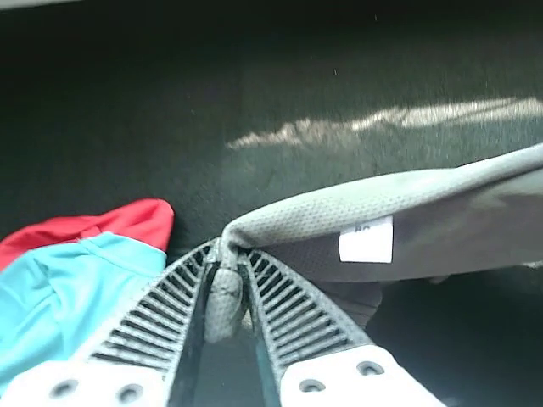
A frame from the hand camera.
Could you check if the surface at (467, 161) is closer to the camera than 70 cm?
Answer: Yes.
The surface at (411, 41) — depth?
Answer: About 36.2 cm.
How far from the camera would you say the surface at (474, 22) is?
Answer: About 35.3 cm.
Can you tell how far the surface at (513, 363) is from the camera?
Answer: About 28.8 cm.
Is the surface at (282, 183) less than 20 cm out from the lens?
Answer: No.
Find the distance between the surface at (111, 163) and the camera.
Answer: About 40.1 cm.
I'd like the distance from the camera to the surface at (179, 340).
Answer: About 8.9 cm.
